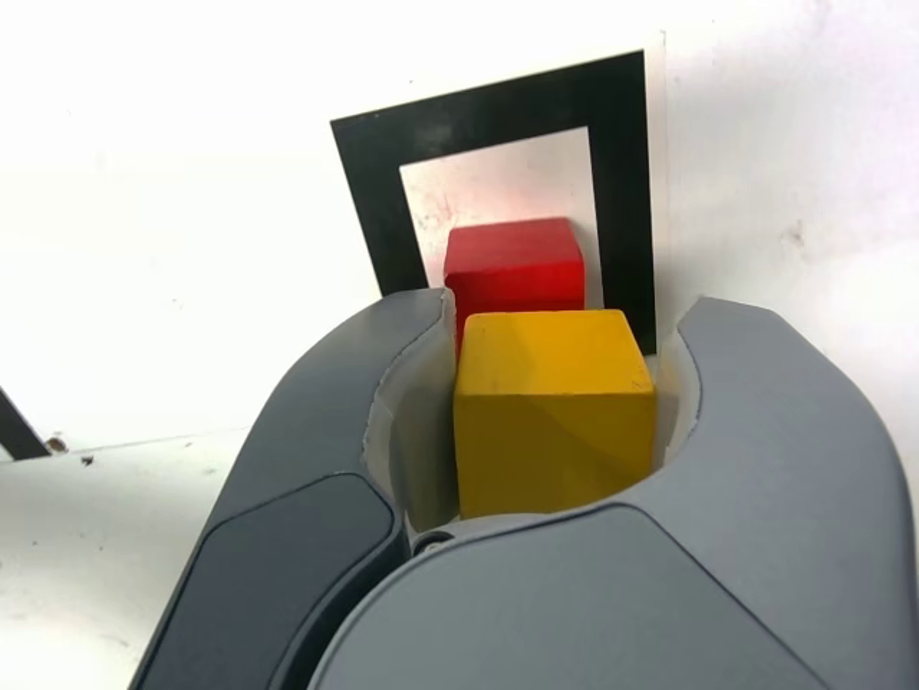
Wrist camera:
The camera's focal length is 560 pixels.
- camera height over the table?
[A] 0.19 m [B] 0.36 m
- A
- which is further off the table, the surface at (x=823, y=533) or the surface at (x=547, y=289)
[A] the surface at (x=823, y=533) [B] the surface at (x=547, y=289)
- A
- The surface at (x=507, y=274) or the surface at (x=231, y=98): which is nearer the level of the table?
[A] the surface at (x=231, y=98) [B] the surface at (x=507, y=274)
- A
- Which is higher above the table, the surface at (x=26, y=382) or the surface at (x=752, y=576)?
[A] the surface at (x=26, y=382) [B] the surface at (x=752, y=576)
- B
